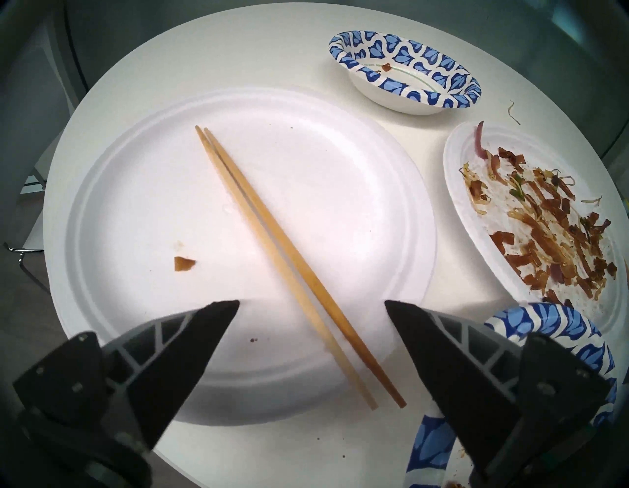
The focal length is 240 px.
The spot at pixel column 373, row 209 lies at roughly 179 millimeters from the camera.
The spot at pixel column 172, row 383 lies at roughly 68 millimeters from the camera.
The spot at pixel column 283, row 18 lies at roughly 389 millimeters from the camera.
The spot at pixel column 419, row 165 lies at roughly 210 millimeters from the camera.
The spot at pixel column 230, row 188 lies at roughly 173 millimeters from the camera.
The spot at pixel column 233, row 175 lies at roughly 177 millimeters from the camera.
